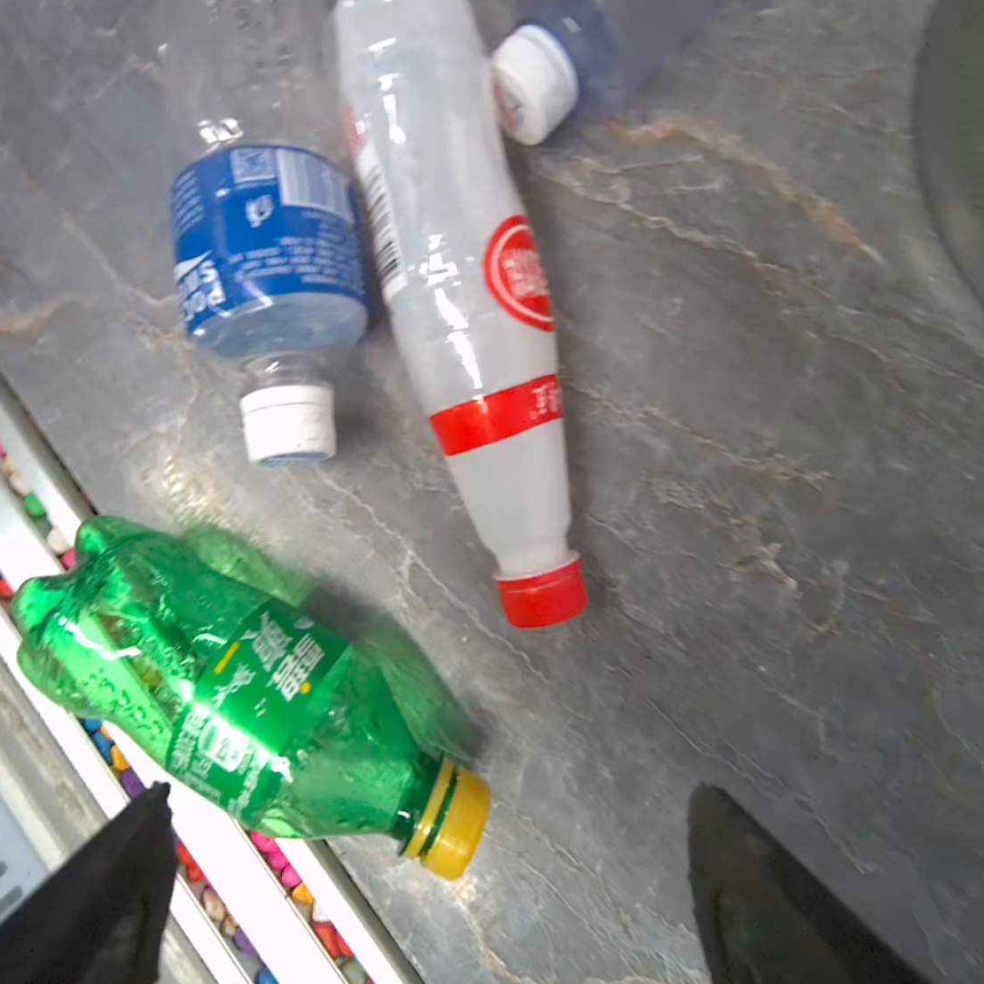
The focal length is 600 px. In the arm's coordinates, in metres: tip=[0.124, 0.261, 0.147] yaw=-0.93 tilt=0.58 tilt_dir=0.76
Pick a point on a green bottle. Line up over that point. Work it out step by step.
Green bottle: at (263, 710)
Spot straight below the gripper: (450, 661)
Error right in the picture ≈ -0.052 m
Error up in the picture ≈ -0.003 m
Picture right, in the arm's axes = (cos(yaw), sin(yaw)) = (cos(-0.93), sin(-0.93)) = (0.598, -0.802)
Picture up, in the arm's axes = (-sin(yaw), cos(yaw)) = (0.802, 0.598)
Move = error right × picture right + error up × picture up = -0.052 × (0.598, -0.802) + (-0.003) × (0.802, 0.598) = (-0.034, 0.040) m
New position = tip + move = (0.124, 0.261) + (-0.034, 0.040) = (0.090, 0.301) m
Distance to move = √((-0.034)² + 0.040²) = 0.052 m
Already lined up (within 0.02 m)? 0.052 ≥ 0.02, so no
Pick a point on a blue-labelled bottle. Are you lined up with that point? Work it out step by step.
Blue-labelled bottle: at (269, 274)
Spot straight below the gripper: (450, 661)
Error right in the picture ≈ -0.053 m
Error up in the picture ≈ 0.119 m
Picture right, in the arm's axes = (cos(yaw), sin(yaw)) = (cos(-0.93), sin(-0.93)) = (0.598, -0.802)
Picture up, in the arm's axes = (-sin(yaw), cos(yaw)) = (0.802, 0.598)
Move = error right × picture right + error up × picture up = -0.053 × (0.598, -0.802) + 0.119 × (0.802, 0.598) = (0.064, 0.114) m
New position = tip + move = (0.124, 0.261) + (0.064, 0.114) = (0.188, 0.375) m
Distance to move = √(0.064² + 0.114²) = 0.131 m
Lined up (within 0.02 m)? 0.131 ≥ 0.02, so no
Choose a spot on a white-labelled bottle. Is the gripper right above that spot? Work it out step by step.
White-labelled bottle: at (464, 285)
Spot straight below the gripper: (450, 661)
Error right in the picture ≈ 0.006 m
Error up in the picture ≈ 0.117 m
Picture right, in the arm's axes = (cos(yaw), sin(yaw)) = (cos(-0.93), sin(-0.93)) = (0.598, -0.802)
Picture up, in the arm's axes = (-sin(yaw), cos(yaw)) = (0.802, 0.598)
Move = error right × picture right + error up × picture up = 0.006 × (0.598, -0.802) + 0.117 × (0.802, 0.598) = (0.097, 0.065) m
New position = tip + move = (0.124, 0.261) + (0.097, 0.065) = (0.221, 0.326) m
Distance to move = √(0.097² + 0.065²) = 0.117 m
Lined up (within 0.02 m)? 0.117 ≥ 0.02, so no
